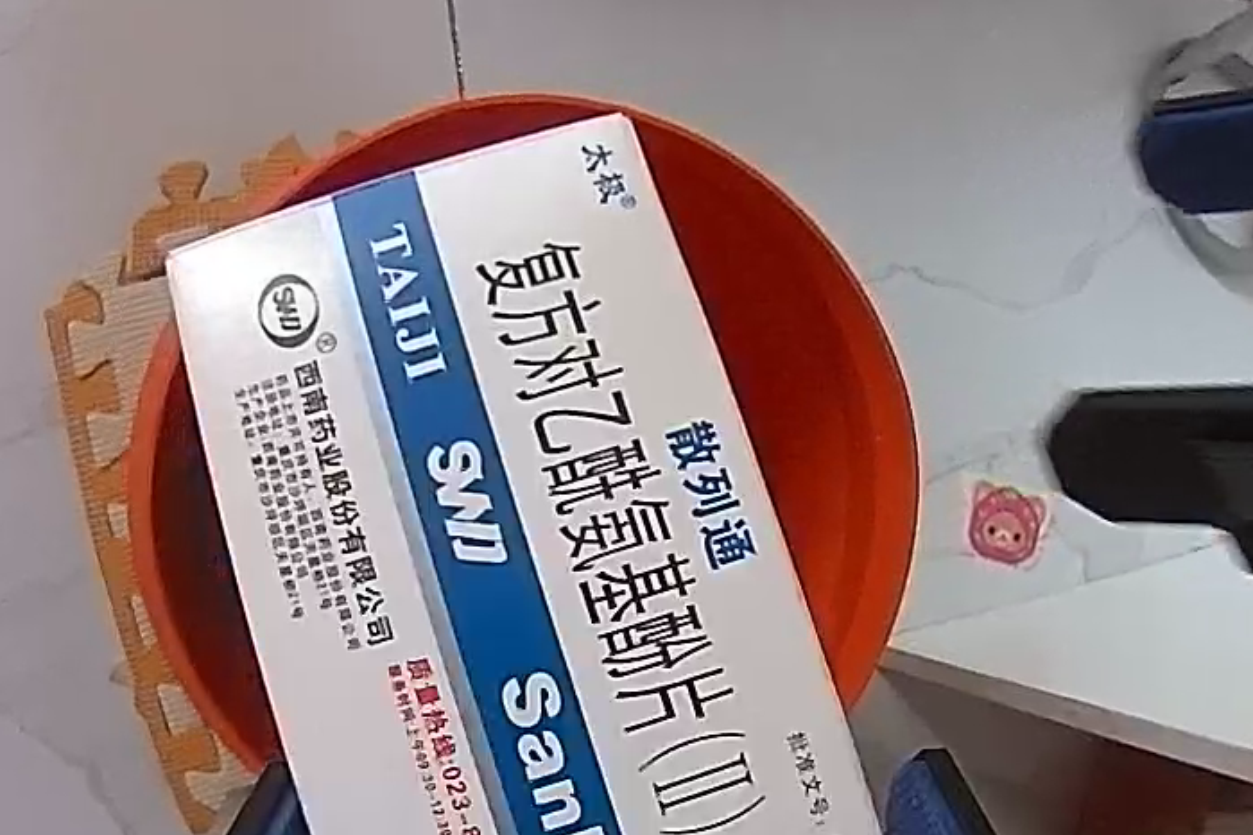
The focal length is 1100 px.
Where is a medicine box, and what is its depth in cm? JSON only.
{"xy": [538, 671], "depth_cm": 10.1}
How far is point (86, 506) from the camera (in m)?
0.539
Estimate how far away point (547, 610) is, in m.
0.101
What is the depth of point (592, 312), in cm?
10.6
